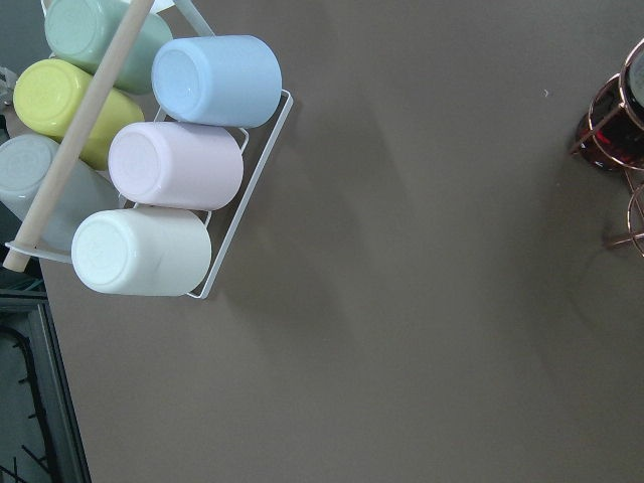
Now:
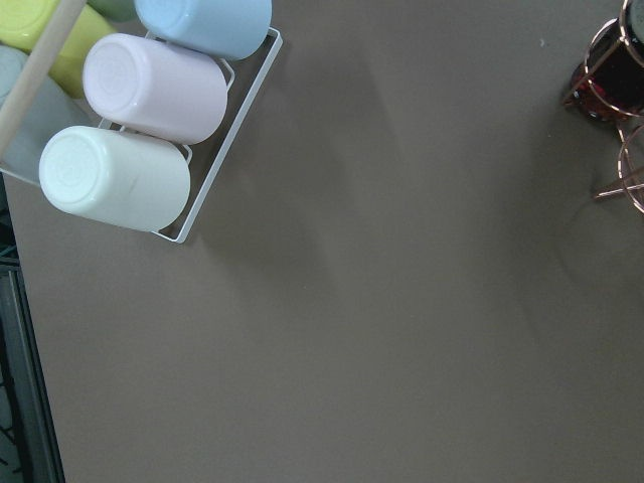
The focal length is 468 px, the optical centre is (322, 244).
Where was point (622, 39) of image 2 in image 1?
[622, 105]
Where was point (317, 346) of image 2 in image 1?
[338, 398]
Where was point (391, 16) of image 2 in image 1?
[398, 72]
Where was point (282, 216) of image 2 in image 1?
[299, 271]
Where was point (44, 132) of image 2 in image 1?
[75, 211]
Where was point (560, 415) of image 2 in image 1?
[581, 463]
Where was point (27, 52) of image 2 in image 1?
[57, 140]
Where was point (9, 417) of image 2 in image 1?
[42, 447]
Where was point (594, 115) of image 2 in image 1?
[601, 165]
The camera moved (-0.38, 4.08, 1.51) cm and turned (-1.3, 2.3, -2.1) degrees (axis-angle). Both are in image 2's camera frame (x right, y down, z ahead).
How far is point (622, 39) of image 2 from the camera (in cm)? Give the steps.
In image 1: (622, 105)
Lens distortion: small
Corrected for the turn = (622, 105) rotated by (1.3, -2.3, 2.1) degrees = (603, 108)
Parallax in y = 108 - 39 = 69 px
Pixels from centre = 108 - 244 = -136 px
Depth = (focal length * move down - pixels from centre * move ahead) / parallax = (468 * 4.08 - (-136) * 1.51) / 69 = (1909.44 - (-205.36)) / 69 = 2114.8 / 69 = 30.6 cm
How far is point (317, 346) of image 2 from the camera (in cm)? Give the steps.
In image 1: (338, 398)
Lens distortion: small
Corrected for the turn = (338, 398) rotated by (1.3, -2.3, 2.1) degrees = (314, 386)
Parallax in y = 386 - 346 = 40 px
Pixels from centre = 386 - 244 = 142 px
Depth = (focal length * move down - pixels from centre * move ahead) / parallax = (468 * 4.08 - 142 * 1.51) / 40 = (1909.44 - 214.42) / 40 = 1695.02 / 40 = 42.4 cm
